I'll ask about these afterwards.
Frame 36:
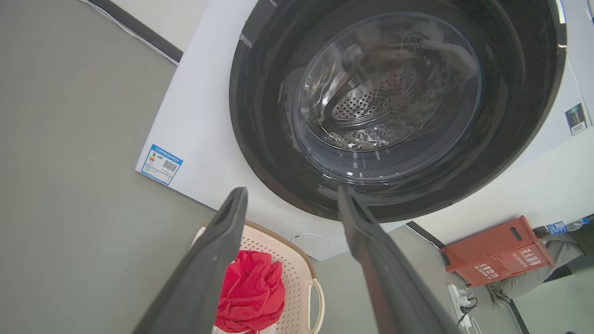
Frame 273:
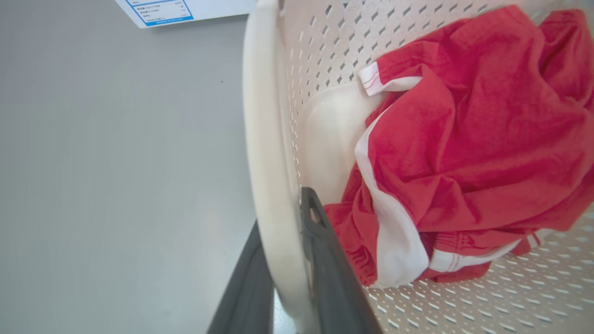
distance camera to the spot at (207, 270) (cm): 23.4
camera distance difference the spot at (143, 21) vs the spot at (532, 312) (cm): 9.8
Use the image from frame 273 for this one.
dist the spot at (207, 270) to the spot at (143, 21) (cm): 27.7
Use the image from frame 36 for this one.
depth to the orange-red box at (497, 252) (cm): 120.5
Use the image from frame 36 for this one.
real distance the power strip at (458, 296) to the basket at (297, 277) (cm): 114.1
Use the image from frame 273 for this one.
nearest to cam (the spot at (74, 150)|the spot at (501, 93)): spot at (501, 93)
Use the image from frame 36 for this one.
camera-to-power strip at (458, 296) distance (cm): 114.8
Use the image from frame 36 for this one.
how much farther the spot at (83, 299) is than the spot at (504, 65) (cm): 6.6
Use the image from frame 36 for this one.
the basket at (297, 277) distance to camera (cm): 52.9
